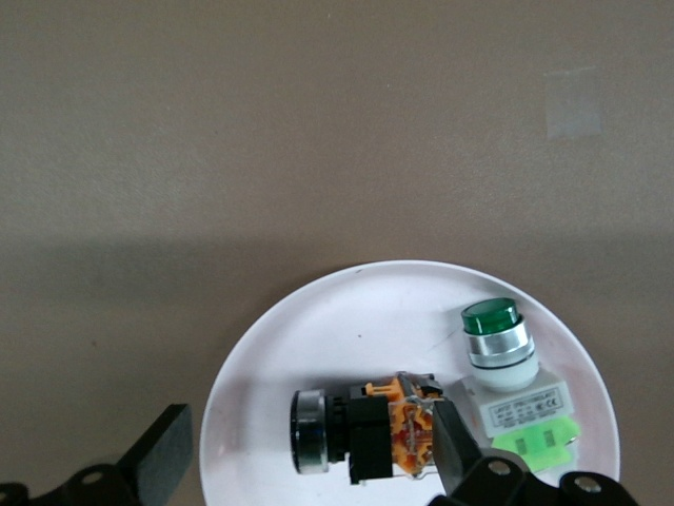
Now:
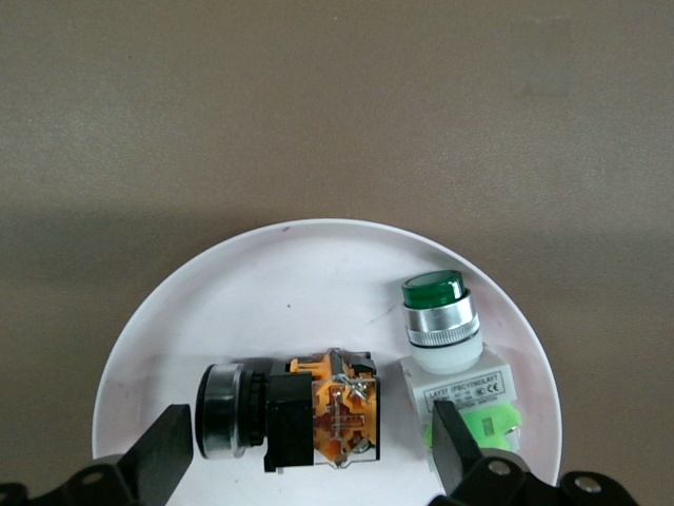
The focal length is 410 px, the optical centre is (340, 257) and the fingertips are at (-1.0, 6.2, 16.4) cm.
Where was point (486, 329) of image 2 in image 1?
[539, 349]
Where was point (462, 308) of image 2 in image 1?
[519, 333]
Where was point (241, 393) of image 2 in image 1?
[327, 415]
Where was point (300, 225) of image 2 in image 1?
[369, 267]
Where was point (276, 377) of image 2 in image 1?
[355, 400]
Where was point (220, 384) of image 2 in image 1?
[308, 408]
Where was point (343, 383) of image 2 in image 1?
[416, 403]
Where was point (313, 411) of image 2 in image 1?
[390, 429]
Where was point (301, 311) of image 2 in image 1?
[371, 340]
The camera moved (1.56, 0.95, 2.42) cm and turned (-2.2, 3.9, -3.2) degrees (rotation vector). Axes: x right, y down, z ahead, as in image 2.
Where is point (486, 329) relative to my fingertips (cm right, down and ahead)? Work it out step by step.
Match in image 1: (539, 349)
Lens distortion: small, but the parallax is too slight for a reliable depth
Depth by eye ≈ 16.3 cm
Right of the camera = (x − centre x) × depth / focal length = (486 − 340) × 16.3 / 410 = 5.8 cm
Down from the camera = (y − centre y) × depth / focal length = (329 − 257) × 16.3 / 410 = 2.9 cm
From the fingertips = (right, down, depth) − fingertips = (5.8, 2.9, 16.3) − (-1.0, 6.2, 16.4) = (6.8, -3.3, -0.1) cm
Would the fingertips close on that exact spot? no
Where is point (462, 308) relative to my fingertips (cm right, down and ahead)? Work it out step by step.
Match in image 1: (519, 333)
Lens distortion: small
Corrected for the turn = (519, 333) rotated by (2.2, -3.9, 3.2) degrees = (482, 324)
Parallax in x = 482 − 462 = 20 px
Pixels from centre = 482 − 340 = 142 px
Depth = (focal length × move right − pixels from centre × move ahead) / parallax = (410 × 1.56 − 142 × 2.42) / 20 = (639.6 − 343.64) / 20 = 295.96 / 20 = 14.8 cm
Right of the camera = (x − centre x) × depth / focal length = (462 − 340) × 14.8 / 410 = 4.4 cm
Down from the camera = (y − centre y) × depth / focal length = (308 − 257) × 14.8 / 410 = 1.8 cm
From the fingertips = (right, down, depth) − fingertips = (4.4, 1.8, 14.8) − (-1.0, 6.2, 16.4) = (5.4, -4.4, -1.6) cm
Would the fingertips close on that exact spot? no
